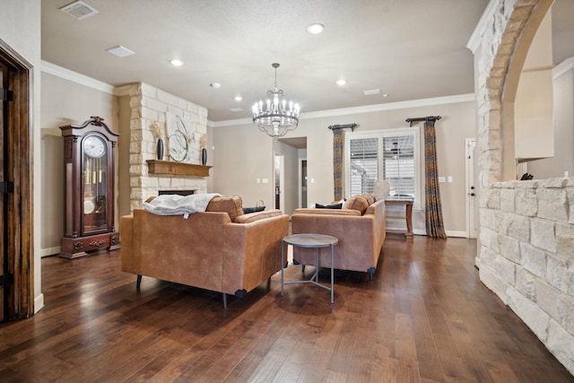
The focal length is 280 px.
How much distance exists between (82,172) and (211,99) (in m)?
2.70

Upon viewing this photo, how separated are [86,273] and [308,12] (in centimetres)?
379

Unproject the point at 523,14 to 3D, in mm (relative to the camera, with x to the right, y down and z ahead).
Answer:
(1908, -1426, 2266)

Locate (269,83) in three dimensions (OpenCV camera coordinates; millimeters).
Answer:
(-305, -1875, 4891)

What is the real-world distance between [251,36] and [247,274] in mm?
2684

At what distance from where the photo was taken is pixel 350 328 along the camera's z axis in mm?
1984

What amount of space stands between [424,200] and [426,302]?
3.77 metres

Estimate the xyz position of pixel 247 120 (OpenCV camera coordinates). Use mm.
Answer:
(-1024, -1859, 7363)

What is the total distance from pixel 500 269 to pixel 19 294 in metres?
3.94

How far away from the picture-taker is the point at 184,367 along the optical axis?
5.10 feet

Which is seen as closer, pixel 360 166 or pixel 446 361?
pixel 446 361

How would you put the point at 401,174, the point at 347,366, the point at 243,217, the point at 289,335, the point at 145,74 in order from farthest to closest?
the point at 401,174, the point at 145,74, the point at 243,217, the point at 289,335, the point at 347,366

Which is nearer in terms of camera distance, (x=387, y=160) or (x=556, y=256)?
(x=556, y=256)

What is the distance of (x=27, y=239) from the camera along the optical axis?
7.04ft

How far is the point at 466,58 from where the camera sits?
3.96 meters

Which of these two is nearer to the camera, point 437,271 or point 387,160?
point 437,271

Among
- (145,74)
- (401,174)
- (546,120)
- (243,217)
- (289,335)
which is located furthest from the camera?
(401,174)

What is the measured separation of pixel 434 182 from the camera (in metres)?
5.58

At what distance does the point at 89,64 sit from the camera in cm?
411

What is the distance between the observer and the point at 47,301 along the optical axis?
2.44 meters

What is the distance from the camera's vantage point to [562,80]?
4.18 metres

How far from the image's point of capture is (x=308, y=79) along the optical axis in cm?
465

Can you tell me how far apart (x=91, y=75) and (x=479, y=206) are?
588 centimetres
